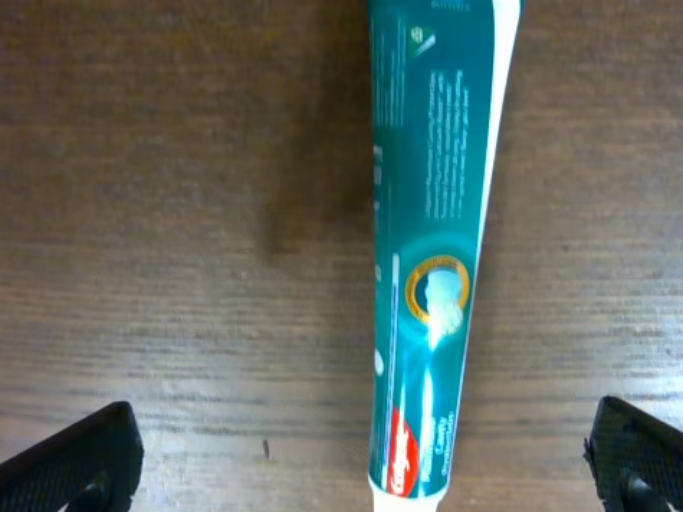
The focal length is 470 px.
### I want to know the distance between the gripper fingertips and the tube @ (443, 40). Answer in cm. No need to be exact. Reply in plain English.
The distance separating the tube @ (443, 40) from the fingertips is 8 centimeters.

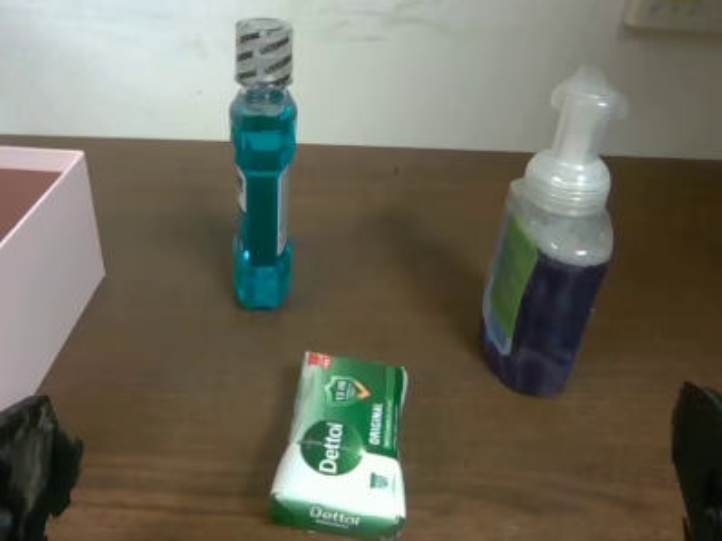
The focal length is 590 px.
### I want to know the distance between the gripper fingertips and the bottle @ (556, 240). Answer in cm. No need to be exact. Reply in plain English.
The distance separating the bottle @ (556, 240) from the fingertips is 23 centimeters.

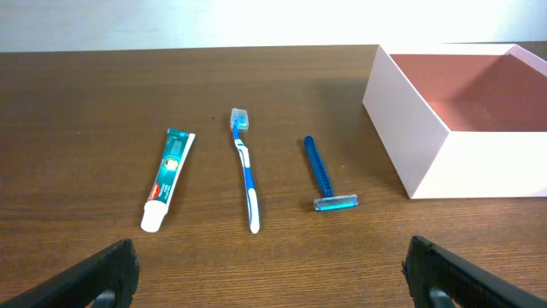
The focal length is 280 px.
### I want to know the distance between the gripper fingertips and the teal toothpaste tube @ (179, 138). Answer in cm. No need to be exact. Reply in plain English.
The distance separating the teal toothpaste tube @ (179, 138) from the fingertips is 28 centimeters.

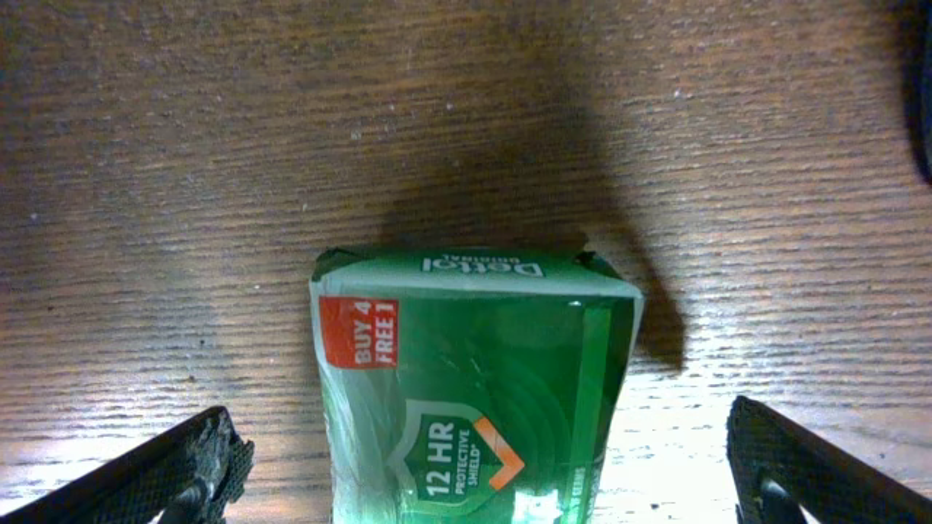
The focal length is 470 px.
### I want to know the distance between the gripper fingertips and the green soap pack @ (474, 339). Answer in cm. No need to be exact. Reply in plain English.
The distance separating the green soap pack @ (474, 339) from the fingertips is 3 centimeters.

